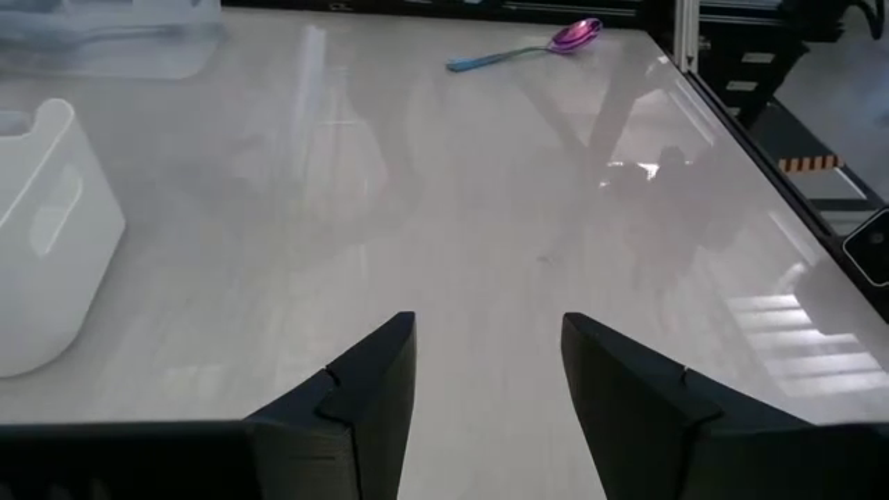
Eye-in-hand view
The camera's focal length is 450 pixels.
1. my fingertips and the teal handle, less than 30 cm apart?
no
